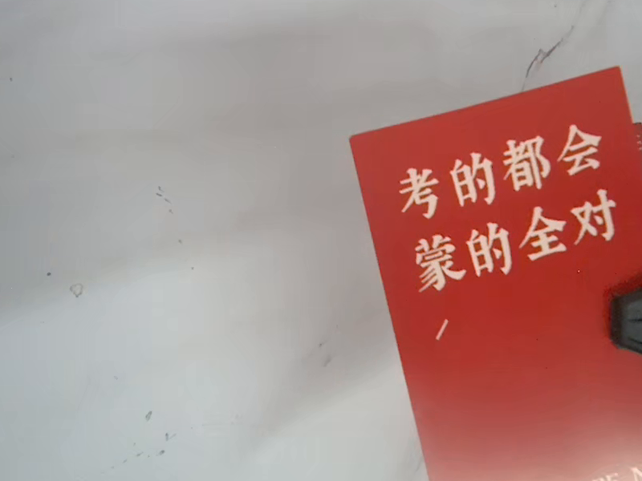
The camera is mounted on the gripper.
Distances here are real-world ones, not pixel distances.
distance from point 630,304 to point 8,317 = 21cm
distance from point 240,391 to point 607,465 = 14cm
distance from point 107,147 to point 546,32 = 31cm
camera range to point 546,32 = 38cm
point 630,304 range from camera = 16cm
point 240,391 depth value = 23cm
